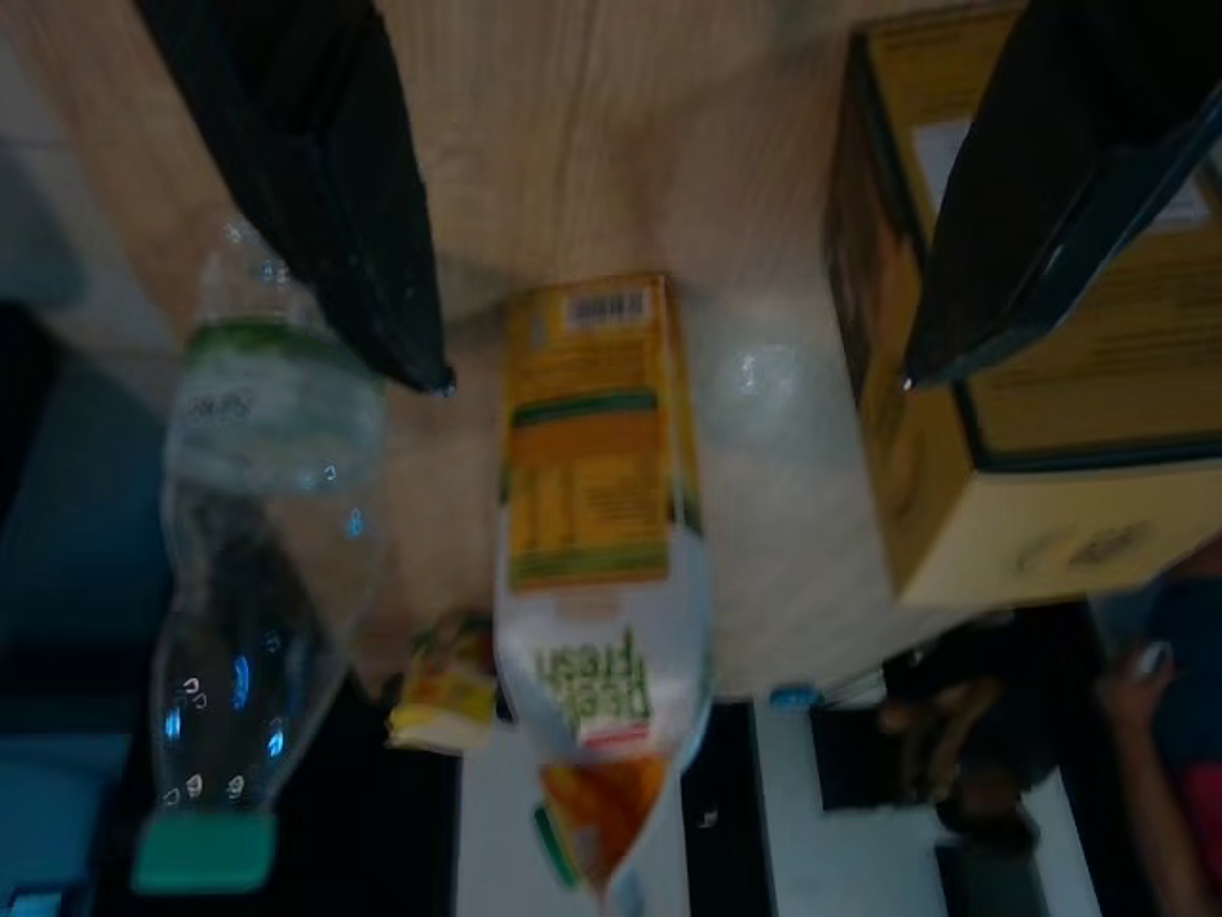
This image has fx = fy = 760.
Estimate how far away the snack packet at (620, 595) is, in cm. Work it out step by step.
True span ~ 7.3 cm
Edges: (497, 595), (709, 595)
Span in pixels = 709 - 497 = 212 px
Depth = focal length * true span / span in pixels = 760 * 7.3 / 212 = 26.2 cm
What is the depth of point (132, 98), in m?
0.225
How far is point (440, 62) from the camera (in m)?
0.218
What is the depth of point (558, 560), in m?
0.258
